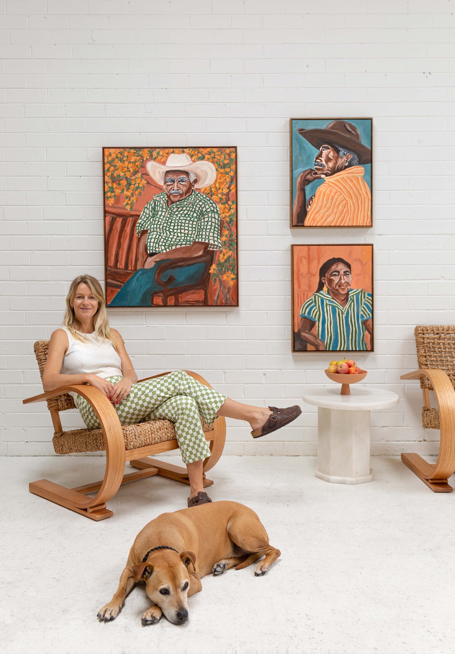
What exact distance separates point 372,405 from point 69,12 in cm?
310

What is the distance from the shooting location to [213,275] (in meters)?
3.44

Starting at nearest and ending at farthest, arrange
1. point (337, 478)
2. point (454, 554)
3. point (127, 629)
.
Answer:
point (127, 629) → point (454, 554) → point (337, 478)

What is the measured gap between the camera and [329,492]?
275 cm

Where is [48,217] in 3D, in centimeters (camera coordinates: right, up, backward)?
(-118, 72, -346)

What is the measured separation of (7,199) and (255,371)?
199 centimetres

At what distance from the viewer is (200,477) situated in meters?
2.60

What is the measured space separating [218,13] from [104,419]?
270 cm

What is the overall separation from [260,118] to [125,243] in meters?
1.20

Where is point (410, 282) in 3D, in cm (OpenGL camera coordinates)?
(121, 29, -347)

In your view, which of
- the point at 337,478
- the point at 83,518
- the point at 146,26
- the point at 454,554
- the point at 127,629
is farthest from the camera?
the point at 146,26

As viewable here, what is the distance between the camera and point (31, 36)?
3418 mm

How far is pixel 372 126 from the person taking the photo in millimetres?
3424

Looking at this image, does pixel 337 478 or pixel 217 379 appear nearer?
pixel 337 478

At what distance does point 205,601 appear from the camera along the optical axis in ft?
5.66

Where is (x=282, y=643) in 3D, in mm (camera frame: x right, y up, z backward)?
(158, -903, -1497)

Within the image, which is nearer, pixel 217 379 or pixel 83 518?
pixel 83 518

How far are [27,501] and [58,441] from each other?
12.8 inches

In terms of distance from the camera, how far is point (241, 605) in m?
1.70

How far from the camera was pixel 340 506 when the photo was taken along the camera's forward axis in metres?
2.55

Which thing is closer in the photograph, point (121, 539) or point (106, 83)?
point (121, 539)

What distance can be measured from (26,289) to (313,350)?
194cm

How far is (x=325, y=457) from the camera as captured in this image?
2.95m
